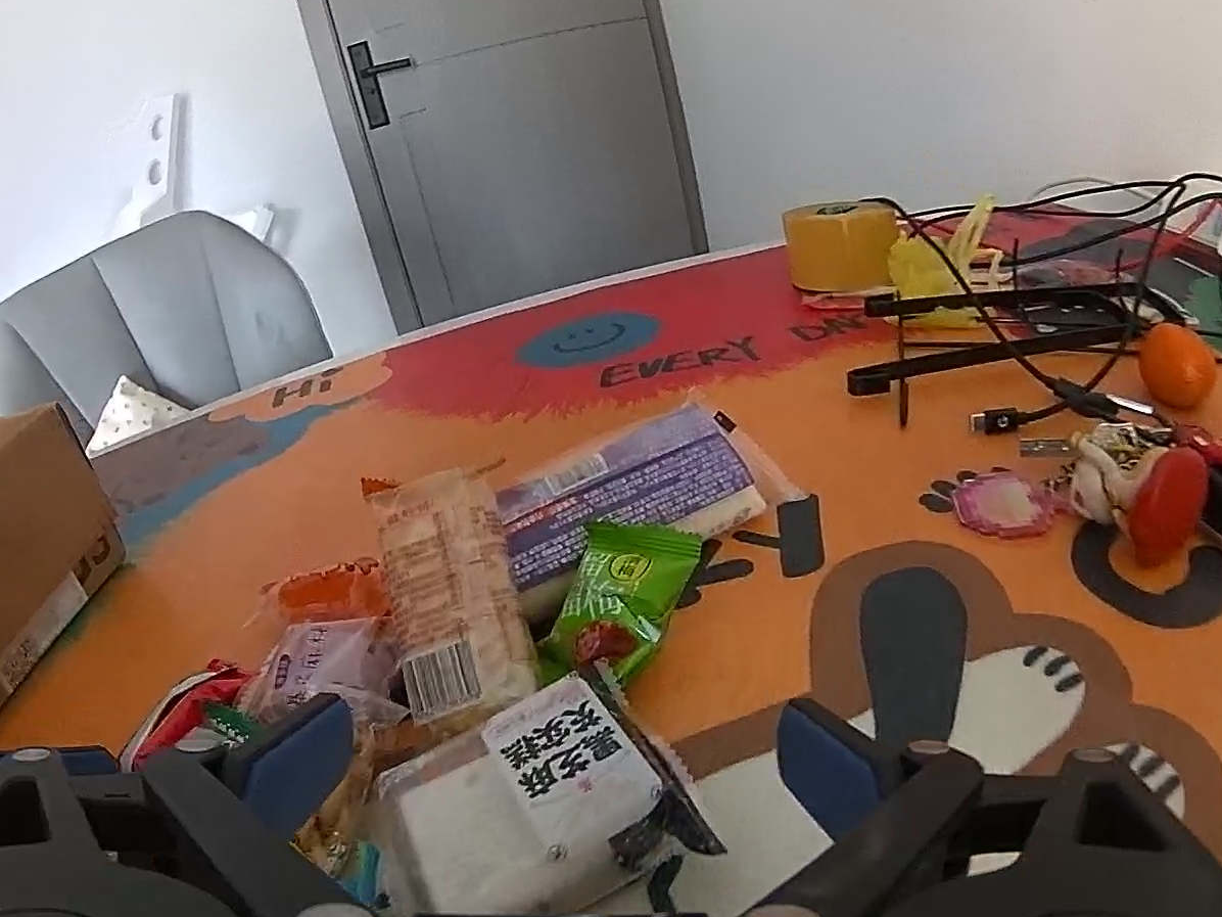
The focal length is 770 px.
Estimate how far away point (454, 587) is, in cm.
22.6
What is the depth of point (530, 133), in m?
1.799
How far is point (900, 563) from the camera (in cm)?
25.0
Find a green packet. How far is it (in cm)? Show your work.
Pixel: (627, 588)
Edge pixels: (569, 589), (665, 627)
Size in the image = sqrt((665 - 569)^2 + (627 - 589)^2) = 103 px
True size ≈ 3.2 cm
Depth = focal length * true size / size in the image = 770 * 3.2 / 103 = 23.9 cm
